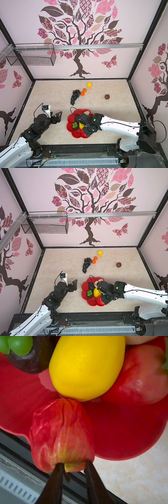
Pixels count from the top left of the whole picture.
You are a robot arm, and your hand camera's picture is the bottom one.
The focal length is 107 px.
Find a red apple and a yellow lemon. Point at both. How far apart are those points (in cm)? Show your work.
Red apple: pixel (61, 434), depth: about 8.0 cm
Yellow lemon: pixel (87, 358), depth: about 8.5 cm
Difference in the image plane: about 5.9 cm
Depth difference = 8.5 - 8.0 = 0.5 cm
Distance = sqrt(difference in the image plane^2 + depth difference^2) = sqrt(5.9^2 + 0.5^2) = 5.9 cm
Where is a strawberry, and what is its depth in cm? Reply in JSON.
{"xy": [140, 376], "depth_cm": 9.5}
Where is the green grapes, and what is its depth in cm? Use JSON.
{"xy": [24, 349], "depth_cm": 9.5}
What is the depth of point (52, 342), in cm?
11.1
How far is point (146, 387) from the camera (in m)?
0.095
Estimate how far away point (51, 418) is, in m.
0.086
